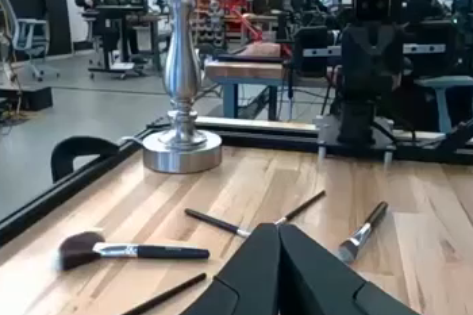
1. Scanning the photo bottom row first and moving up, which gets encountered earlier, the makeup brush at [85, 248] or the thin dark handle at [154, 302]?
the thin dark handle
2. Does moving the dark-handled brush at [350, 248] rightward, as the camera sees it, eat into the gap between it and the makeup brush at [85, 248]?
no
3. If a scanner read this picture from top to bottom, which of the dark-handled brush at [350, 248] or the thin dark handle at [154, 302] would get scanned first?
the dark-handled brush
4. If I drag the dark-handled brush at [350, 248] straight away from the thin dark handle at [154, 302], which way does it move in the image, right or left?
right
